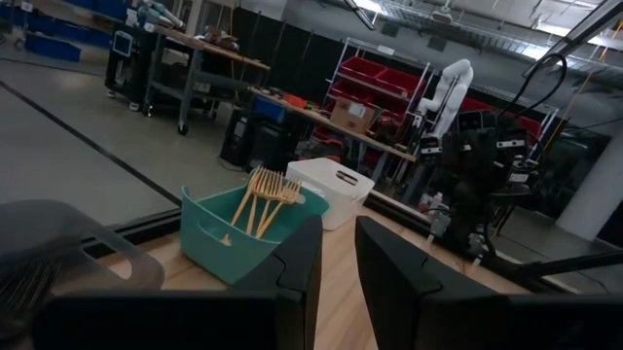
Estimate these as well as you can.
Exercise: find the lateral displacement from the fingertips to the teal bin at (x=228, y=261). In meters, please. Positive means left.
0.099
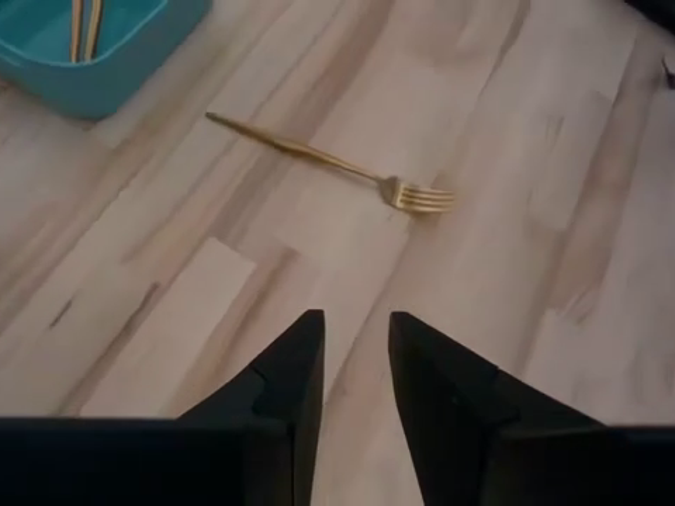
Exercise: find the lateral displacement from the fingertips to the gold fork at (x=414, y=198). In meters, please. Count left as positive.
-0.067
